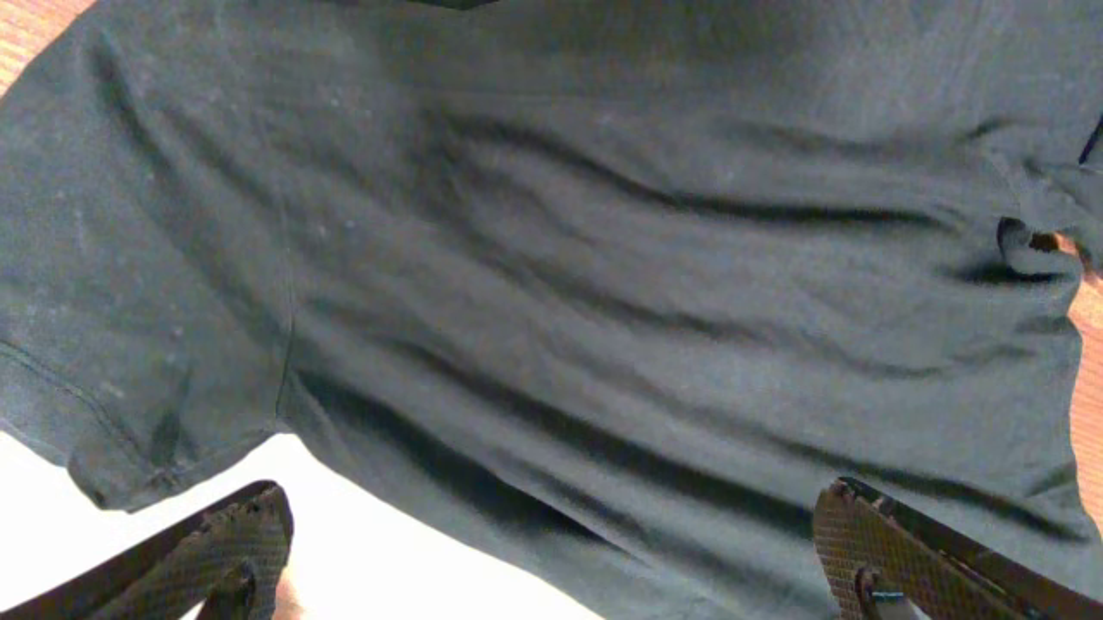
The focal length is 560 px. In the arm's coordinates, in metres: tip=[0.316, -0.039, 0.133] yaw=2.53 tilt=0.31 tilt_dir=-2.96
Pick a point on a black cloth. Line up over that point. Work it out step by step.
Black cloth: at (604, 255)
Going straight down, the gripper lands at: (478, 311)
Gap right in the picture: about 0.053 m
Gap up in the picture: about 0.022 m
Picture right, in the arm's axes = (cos(yaw), sin(yaw)) = (cos(2.53), sin(2.53)) = (-0.819, 0.574)
Picture up, in the arm's axes = (-sin(yaw), cos(yaw)) = (-0.574, -0.819)
Move = gap right * picture right + gap up * picture up = 0.053 * (-0.819, 0.574) + 0.022 * (-0.574, -0.819) = (-0.056, 0.012) m
Goal = tip + move = (0.316, -0.039) + (-0.056, 0.012) = (0.260, -0.027) m
Length of the move = sqrt((-0.056)^2 + 0.012^2) = 0.057 m
Already lined up (within 0.02 m)? 0.057 >= 0.02, so no
